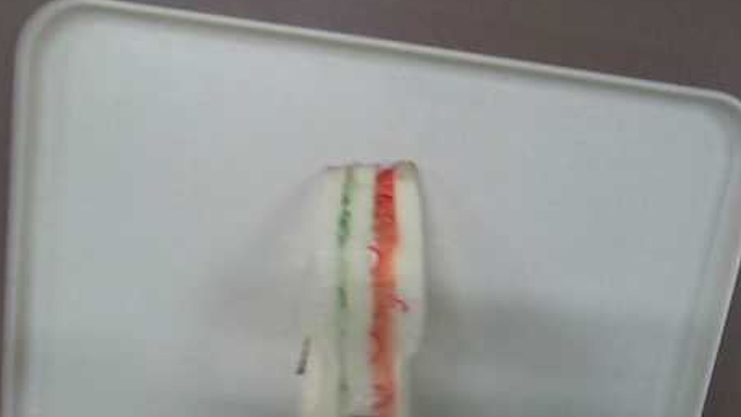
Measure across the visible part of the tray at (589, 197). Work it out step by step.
Physical span: about 38.5 cm
Edge pixels: (10, 235), (719, 339)
Span in pixels = sqrt((719 - 10)^2 + (339 - 235)^2) = 717 px
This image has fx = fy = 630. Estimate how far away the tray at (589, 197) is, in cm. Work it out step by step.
Depth = focal length * physical span / span in pixels = 630 * 38.5 / 717 = 33.8 cm
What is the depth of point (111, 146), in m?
0.325
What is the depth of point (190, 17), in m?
0.311
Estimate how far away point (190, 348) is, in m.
0.344
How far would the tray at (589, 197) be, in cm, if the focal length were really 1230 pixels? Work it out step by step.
Depth = focal length * physical span / span in pixels = 1230 * 38.5 / 717 = 66.0 cm
